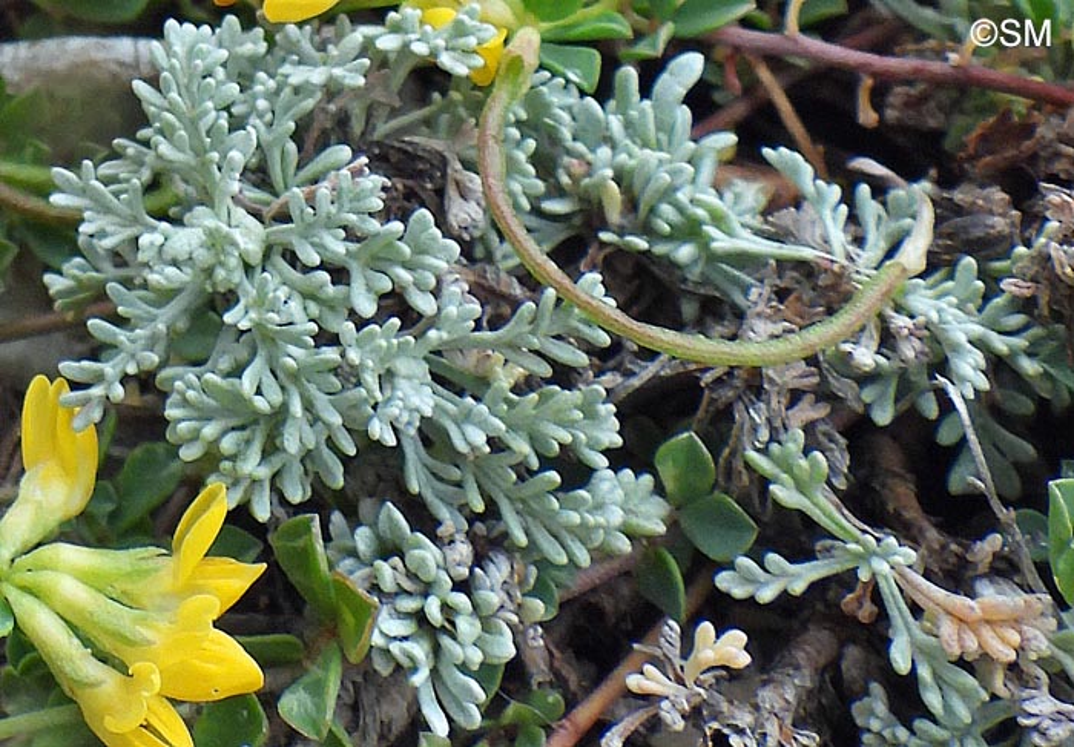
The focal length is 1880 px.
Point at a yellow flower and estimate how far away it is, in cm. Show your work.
Location: (157, 603)
Endpoints: (25, 557), (261, 674)
Size in the image = √((261 − 25)² + (674 − 557)²) = 263 px
Real size ≈ 1.5 cm
Distance from the camera = focal length × real size / size in the image = 1880 × 1.5 / 263 = 10.7 cm
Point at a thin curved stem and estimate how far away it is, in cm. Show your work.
Location: (631, 325)
Endpoints: (477, 157), (849, 335)
Size in the image = √((849 − 477)² + (335 − 157)²) = 412 px
Real size ≈ 2.6 cm
Distance from the camera = focal length × real size / size in the image = 1880 × 2.6 / 412 = 11.9 cm
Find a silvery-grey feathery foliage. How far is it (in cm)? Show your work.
Location: (349, 338)
Endpoints: (158, 49), (539, 614)
Size in the image = √((539 − 158)² + (614 − 49)²) = 681 px
Real size ≈ 4.3 cm
Distance from the camera = focal length × real size / size in the image = 1880 × 4.3 / 681 = 11.9 cm
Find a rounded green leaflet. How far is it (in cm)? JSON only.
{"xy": [717, 526], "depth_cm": 12.3}
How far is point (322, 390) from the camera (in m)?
0.12
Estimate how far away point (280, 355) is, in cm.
11.7
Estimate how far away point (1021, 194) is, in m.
0.13
